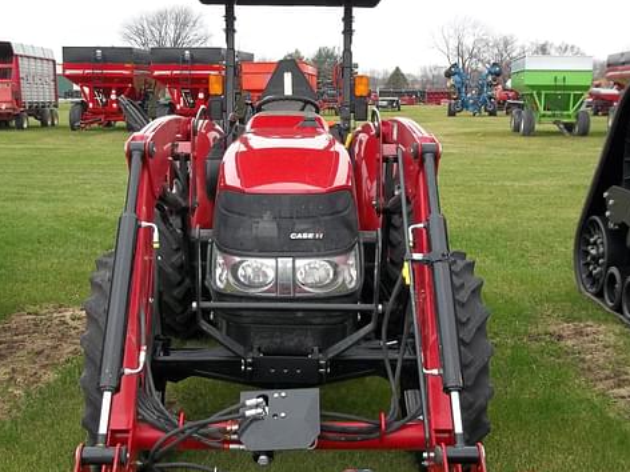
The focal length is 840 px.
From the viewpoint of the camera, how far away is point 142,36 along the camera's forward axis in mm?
64435

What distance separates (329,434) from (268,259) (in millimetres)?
687

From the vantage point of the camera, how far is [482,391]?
316 centimetres

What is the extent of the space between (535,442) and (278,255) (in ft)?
4.97

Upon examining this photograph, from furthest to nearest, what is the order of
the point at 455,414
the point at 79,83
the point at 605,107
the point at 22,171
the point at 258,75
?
the point at 605,107 > the point at 79,83 > the point at 22,171 > the point at 258,75 > the point at 455,414

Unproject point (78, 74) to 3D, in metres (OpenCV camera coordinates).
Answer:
(-6.77, -4.63, 23.85)

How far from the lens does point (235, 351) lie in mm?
3225

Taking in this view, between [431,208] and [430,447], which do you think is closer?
[430,447]

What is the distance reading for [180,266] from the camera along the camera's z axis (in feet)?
12.8

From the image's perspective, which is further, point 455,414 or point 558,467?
point 558,467

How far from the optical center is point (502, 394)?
4.31 metres

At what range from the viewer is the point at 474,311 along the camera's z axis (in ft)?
11.3

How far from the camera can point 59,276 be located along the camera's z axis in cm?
667

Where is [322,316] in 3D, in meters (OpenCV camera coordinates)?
(0.03, 0.31, 3.20)

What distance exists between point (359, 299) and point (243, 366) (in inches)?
21.6

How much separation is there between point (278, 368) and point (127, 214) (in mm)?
818

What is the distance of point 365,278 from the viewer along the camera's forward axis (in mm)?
3745

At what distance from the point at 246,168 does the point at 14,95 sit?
23874 mm

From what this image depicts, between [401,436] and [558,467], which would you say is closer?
[401,436]

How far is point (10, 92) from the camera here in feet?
81.7

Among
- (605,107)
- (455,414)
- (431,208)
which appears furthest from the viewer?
(605,107)

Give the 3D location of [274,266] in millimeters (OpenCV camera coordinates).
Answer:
(-155, 114, 3177)

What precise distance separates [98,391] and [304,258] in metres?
0.90
